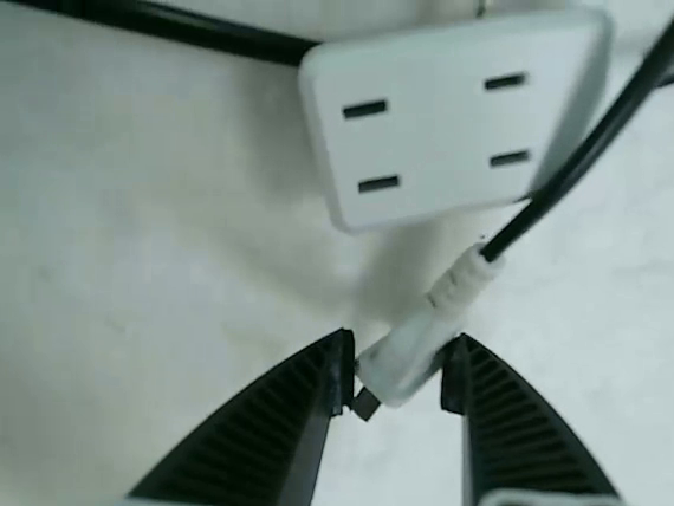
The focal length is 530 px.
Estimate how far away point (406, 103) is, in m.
0.087
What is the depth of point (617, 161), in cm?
11.2
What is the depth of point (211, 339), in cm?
13.7
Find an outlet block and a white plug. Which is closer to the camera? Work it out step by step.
Outlet block: pixel (455, 112), depth: about 8.8 cm
White plug: pixel (416, 341), depth: about 12.1 cm
Depths: 8.8 < 12.1
Answer: outlet block
